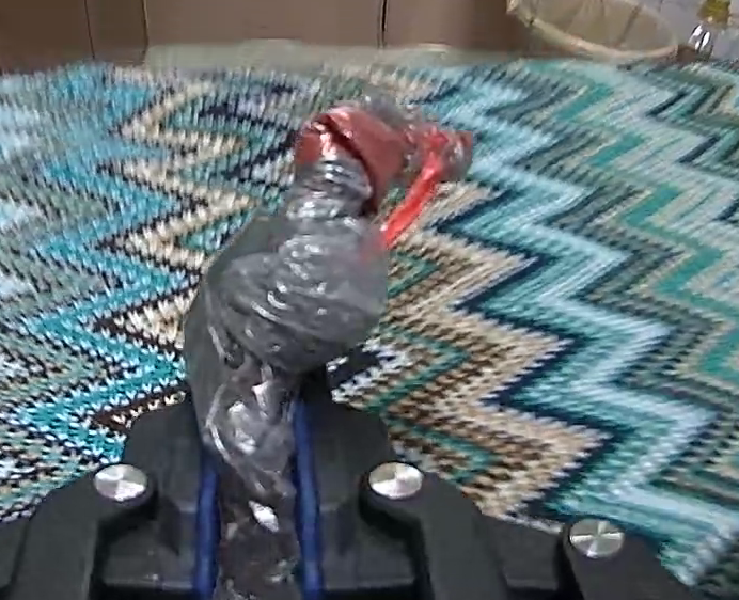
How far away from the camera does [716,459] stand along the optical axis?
8.48 inches

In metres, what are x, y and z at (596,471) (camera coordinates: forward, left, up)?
(0.212, -0.079, -0.061)

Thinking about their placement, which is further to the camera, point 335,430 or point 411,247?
point 411,247

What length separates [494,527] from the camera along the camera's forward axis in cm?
8.4

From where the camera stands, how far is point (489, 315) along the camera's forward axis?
254mm

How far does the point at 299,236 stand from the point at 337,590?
0.055m

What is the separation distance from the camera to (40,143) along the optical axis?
290mm

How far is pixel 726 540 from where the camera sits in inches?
7.65

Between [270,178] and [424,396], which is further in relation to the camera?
[270,178]

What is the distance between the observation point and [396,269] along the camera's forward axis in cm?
26.5

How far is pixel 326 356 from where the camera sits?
10.1 cm

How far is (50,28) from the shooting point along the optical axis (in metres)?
0.642

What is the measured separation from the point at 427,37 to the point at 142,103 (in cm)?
97.3

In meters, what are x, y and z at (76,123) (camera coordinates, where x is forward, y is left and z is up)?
(0.303, 0.149, 0.088)

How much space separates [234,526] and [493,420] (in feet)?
0.478

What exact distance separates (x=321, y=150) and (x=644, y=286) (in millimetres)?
198

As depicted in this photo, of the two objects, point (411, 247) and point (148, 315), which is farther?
point (411, 247)

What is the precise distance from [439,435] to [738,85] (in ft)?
1.129

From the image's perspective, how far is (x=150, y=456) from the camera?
0.089 m

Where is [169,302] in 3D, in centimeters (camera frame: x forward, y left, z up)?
(24.2, 7.6, -0.2)

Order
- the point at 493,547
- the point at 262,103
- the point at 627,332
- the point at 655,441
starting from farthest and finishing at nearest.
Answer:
the point at 262,103 → the point at 627,332 → the point at 655,441 → the point at 493,547

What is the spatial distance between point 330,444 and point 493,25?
1.223 m

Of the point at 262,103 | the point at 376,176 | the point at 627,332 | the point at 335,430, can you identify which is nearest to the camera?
the point at 335,430
